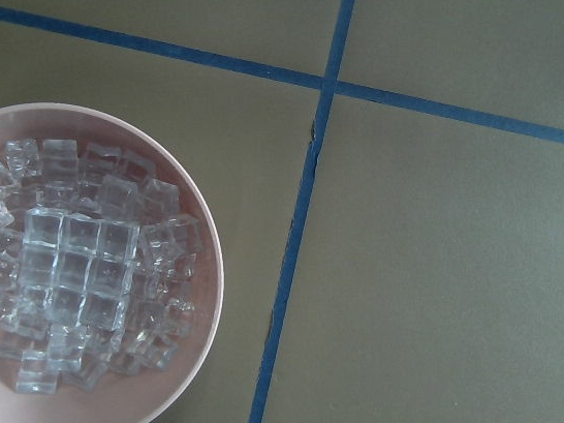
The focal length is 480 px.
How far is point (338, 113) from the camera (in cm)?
36.9
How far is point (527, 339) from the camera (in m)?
0.378
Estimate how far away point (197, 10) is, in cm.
36.5
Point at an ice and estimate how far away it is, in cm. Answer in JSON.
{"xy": [37, 379], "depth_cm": 32.0}
